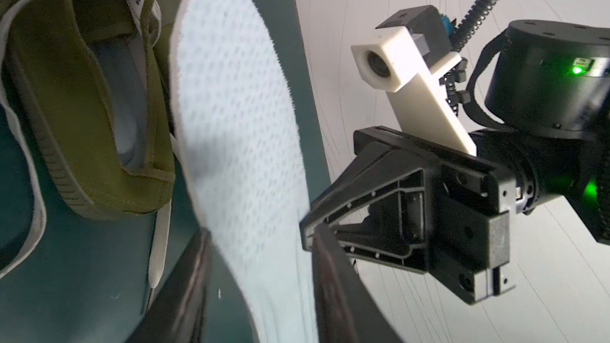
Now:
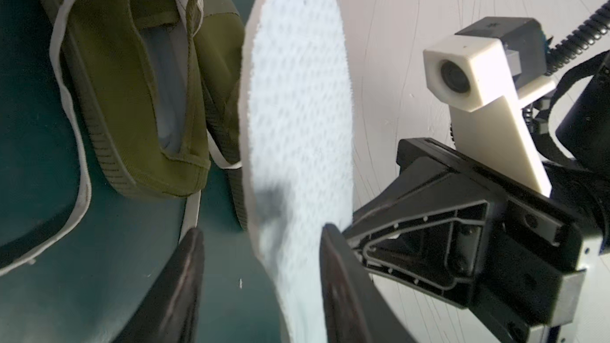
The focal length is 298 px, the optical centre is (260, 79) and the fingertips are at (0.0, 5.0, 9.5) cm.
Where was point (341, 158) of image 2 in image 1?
[289, 150]
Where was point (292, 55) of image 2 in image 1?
[220, 59]
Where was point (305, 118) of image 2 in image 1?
[243, 114]
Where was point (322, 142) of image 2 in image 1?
[265, 136]
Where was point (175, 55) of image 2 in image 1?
[136, 67]
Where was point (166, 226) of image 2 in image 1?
[136, 245]
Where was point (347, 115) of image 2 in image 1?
[288, 110]
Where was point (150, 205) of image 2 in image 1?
[117, 225]
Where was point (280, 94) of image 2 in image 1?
[212, 93]
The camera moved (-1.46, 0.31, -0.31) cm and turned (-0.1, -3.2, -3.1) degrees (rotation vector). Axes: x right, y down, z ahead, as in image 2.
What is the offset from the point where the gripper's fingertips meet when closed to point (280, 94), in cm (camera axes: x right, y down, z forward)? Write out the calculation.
Same point in image 1: (212, 93)
Lens distortion: small
With the camera's turn undone = (212, 93) rotated by (0.1, 3.2, 3.1) degrees = (228, 90)
Parallax in x = 228 - 280 = -52 px
Pixels from centre = 228 - 260 = -32 px
Depth = (focal length * move right - pixels from centre * move ahead) / parallax = (298 * (-1.46) - (-32) * (-0.31)) / (-52) = (-435.08 - 9.92) / (-52) = -445 / (-52) = 8.6 cm
Right of the camera = (x - centre x) * depth / focal length = (280 - 260) * 8.6 / 298 = 0.6 cm
Down from the camera = (y - centre y) * depth / focal length = (94 - 79) * 8.6 / 298 = 0.4 cm
From the fingertips = (right, down, depth) - fingertips = (0.6, 0.4, 8.6) - (0.0, 5.0, 9.5) = (0.6, -4.6, -0.9) cm
Would closing now pinch that exact spot? no
